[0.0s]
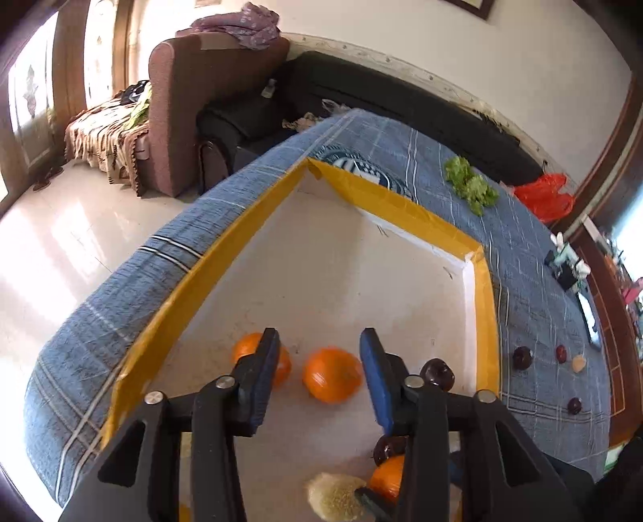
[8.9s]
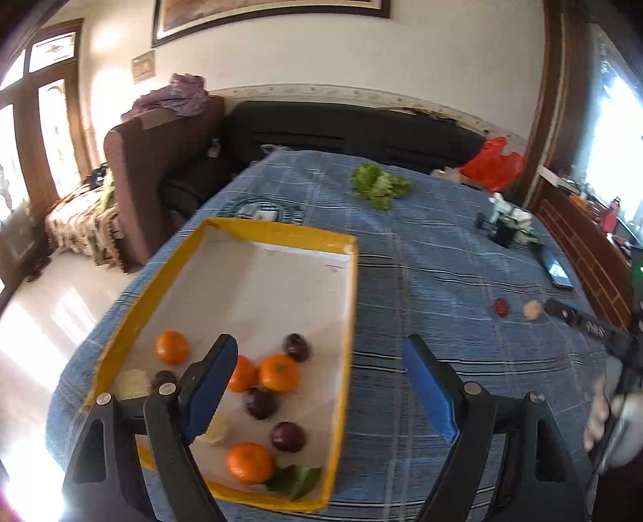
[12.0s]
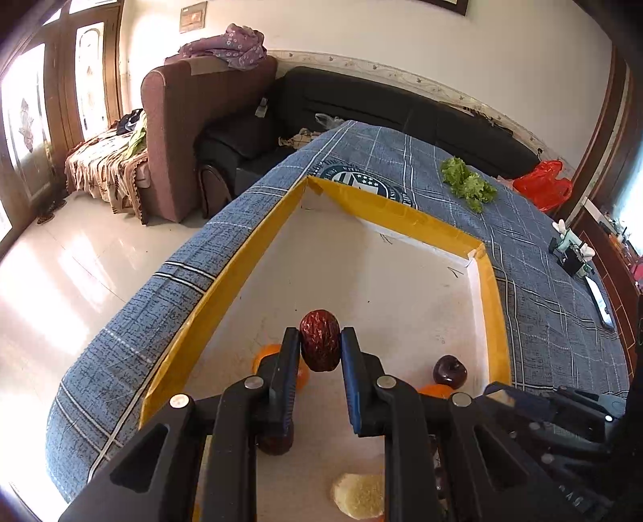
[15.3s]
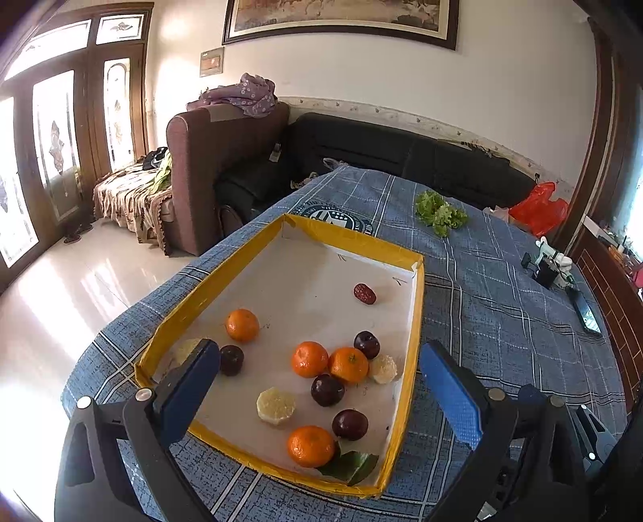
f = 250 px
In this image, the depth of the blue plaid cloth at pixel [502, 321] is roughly 0.300m.
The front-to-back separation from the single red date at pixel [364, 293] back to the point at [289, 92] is 1.266m.
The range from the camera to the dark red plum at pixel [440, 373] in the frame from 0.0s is 0.153m.
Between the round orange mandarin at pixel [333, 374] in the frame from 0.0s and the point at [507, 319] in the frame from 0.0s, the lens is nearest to the round orange mandarin at pixel [333, 374] in the frame from 0.0s.
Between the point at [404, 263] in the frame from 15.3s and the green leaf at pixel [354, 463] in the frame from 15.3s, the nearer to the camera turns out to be the green leaf at pixel [354, 463] in the frame from 15.3s.
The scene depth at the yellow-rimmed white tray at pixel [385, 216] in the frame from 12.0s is 0.270m.
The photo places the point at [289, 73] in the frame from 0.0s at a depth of 1.138m.
